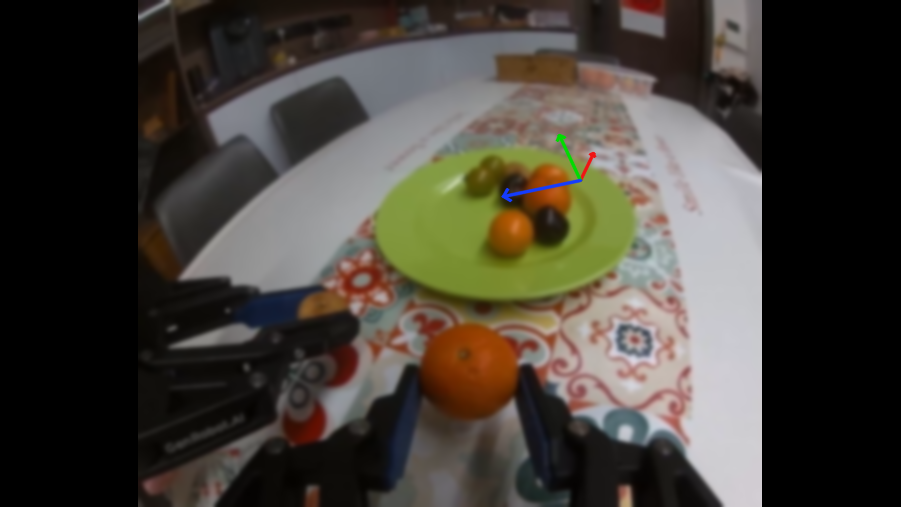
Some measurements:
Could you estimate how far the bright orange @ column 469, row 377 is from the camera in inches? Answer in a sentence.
The bright orange @ column 469, row 377 sits about 3.7 inches away.
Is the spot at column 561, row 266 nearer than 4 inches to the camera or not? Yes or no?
No.
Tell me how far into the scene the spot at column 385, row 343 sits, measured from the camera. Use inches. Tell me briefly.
6.9 inches or so.
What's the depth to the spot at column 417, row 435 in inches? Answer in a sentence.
It's roughly 5.1 inches from the lens.
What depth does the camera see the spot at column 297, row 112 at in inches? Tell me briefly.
Somewhere near 33.9 inches.
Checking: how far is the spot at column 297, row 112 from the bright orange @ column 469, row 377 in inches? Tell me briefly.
Just about 43.2 inches.
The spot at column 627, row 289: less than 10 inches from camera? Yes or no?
Yes.
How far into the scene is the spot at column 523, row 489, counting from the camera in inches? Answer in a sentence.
I'd say 3.9 inches.
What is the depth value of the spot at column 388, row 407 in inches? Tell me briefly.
Roughly 3.2 inches from the viewpoint.
